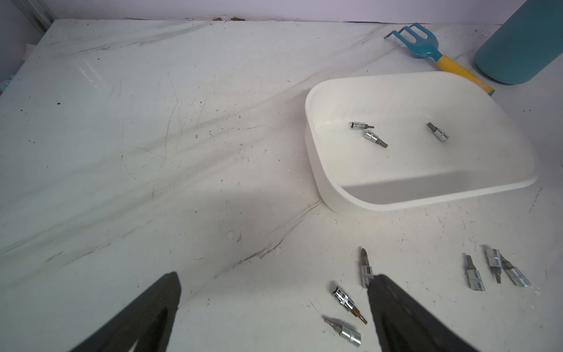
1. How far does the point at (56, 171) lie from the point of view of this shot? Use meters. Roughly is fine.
0.25 m.
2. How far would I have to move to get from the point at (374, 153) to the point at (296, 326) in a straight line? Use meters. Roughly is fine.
0.22 m.
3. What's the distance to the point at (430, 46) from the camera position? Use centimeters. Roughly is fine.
38 cm.
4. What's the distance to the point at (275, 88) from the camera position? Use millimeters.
334 mm.
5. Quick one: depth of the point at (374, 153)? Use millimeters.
281 mm.
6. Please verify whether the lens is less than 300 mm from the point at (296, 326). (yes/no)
Yes.
